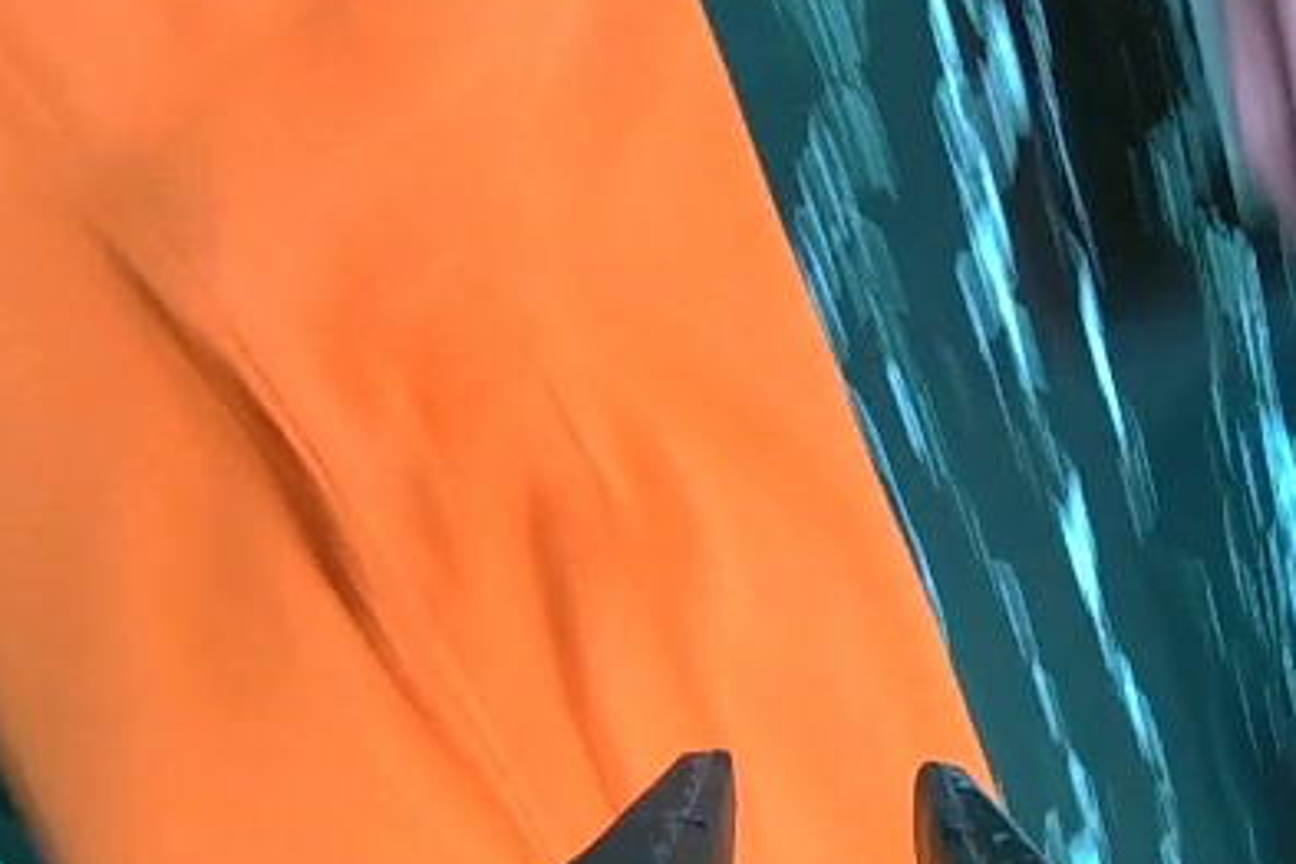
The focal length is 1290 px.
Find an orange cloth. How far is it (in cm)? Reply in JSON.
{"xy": [361, 453], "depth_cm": 27.5}
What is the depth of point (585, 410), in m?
0.309
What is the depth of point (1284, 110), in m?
0.450
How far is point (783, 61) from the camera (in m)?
0.355
